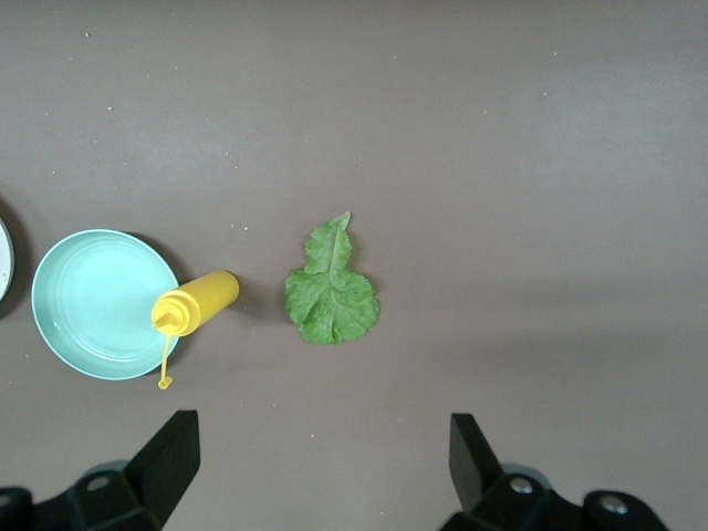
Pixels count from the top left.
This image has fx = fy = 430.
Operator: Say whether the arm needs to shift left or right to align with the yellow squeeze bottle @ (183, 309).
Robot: Left
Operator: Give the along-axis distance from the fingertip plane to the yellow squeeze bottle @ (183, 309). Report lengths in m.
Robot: ~0.246 m
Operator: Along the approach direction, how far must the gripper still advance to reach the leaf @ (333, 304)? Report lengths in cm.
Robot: ~38.2 cm
